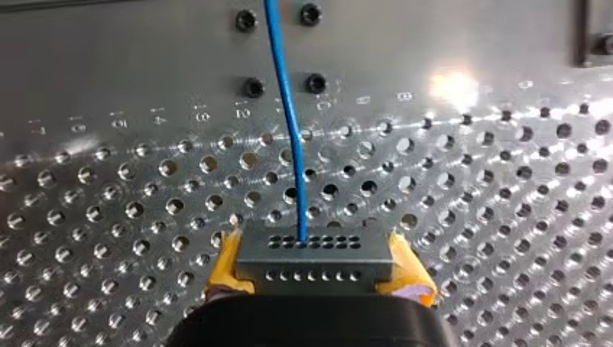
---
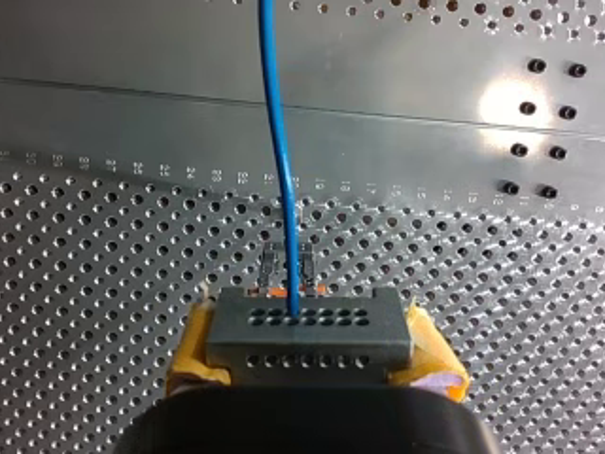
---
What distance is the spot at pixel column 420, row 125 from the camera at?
43.0 cm
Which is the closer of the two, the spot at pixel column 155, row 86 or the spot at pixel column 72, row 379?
The spot at pixel column 155, row 86
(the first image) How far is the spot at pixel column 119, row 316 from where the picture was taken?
23.6 cm
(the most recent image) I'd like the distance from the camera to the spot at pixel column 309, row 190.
44.3 cm
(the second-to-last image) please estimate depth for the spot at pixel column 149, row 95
21.0 cm
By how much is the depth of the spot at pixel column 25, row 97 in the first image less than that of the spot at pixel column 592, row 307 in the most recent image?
26.5 cm
